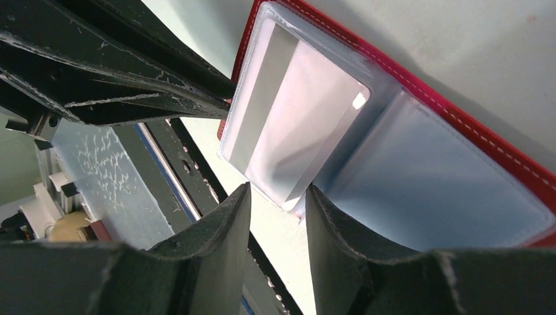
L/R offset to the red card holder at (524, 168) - right 86 millimetres
